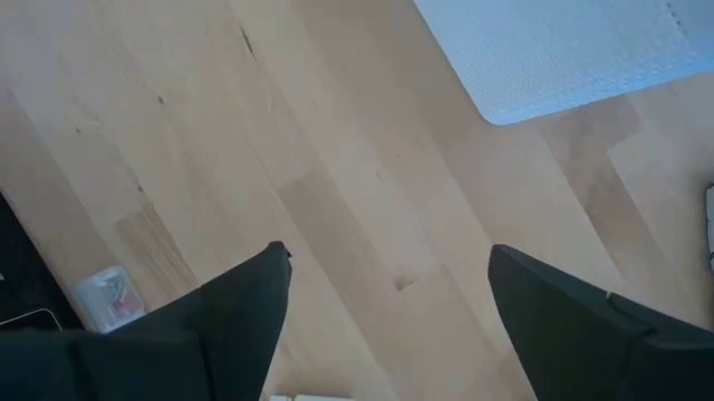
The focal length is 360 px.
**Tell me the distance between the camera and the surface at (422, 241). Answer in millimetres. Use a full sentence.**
The distance from the camera to the surface at (422, 241) is 317 mm.

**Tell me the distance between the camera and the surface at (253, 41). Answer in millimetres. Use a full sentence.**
The distance from the camera to the surface at (253, 41) is 307 mm.

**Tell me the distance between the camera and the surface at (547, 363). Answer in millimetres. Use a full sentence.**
The distance from the camera to the surface at (547, 363) is 79 mm.

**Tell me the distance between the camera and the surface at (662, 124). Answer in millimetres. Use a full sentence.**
The distance from the camera to the surface at (662, 124) is 343 mm.

